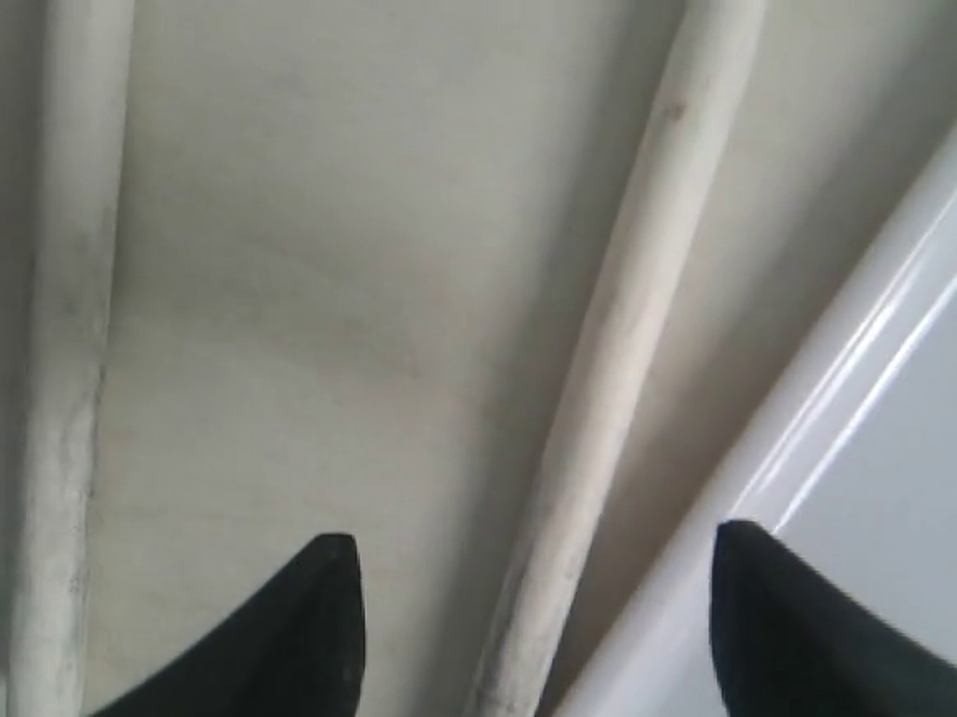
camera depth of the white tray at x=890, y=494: 6.2 in
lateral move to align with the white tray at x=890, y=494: 2.8 in to the right
